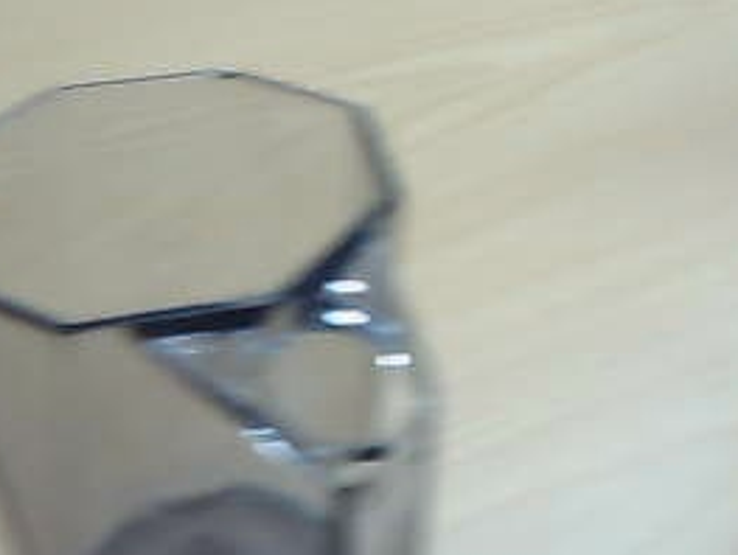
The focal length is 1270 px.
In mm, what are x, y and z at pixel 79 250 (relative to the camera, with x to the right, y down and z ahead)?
(-55, -5, 251)

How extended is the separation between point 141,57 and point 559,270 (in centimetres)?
19.9

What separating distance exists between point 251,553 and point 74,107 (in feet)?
0.28

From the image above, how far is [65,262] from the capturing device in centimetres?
25.0

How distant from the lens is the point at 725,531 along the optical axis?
0.28 metres

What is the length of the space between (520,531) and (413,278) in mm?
99

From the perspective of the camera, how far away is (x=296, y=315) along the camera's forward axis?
190 mm

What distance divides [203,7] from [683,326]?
0.861ft

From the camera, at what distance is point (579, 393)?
0.32 m

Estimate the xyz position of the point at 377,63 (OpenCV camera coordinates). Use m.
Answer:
(0.003, -0.080, 0.474)

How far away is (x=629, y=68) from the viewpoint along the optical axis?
1.522ft

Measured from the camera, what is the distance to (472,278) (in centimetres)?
36.4

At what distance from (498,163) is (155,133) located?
0.19 meters

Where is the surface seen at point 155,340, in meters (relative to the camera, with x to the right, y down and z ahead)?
(-0.030, 0.009, 0.186)

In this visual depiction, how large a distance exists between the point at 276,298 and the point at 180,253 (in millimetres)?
72

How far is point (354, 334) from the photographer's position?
0.20 metres

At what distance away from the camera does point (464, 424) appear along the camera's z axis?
31.5 cm

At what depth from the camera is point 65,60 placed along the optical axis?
0.48 m
